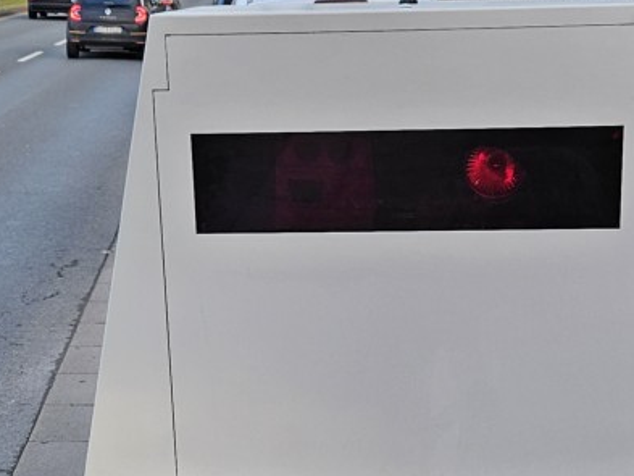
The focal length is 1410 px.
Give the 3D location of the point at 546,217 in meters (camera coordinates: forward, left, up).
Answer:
(3.28, -0.52, 0.05)

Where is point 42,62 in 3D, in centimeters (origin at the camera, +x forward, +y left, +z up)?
(2887, 562, 361)

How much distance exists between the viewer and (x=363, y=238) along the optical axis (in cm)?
328

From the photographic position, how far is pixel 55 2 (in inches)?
1965

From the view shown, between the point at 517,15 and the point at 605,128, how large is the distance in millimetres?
322

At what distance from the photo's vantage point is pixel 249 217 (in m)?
3.28

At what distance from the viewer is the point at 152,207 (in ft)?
10.7

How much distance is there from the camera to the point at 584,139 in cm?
326

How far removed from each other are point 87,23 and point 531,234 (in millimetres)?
27457

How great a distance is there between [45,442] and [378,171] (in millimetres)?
2904

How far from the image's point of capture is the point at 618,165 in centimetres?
326

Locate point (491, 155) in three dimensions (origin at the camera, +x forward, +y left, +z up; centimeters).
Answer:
(327, -39, 19)

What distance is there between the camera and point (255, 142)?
3257 mm

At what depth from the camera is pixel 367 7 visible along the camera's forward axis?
3.42 m

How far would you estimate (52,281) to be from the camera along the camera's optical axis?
887 cm
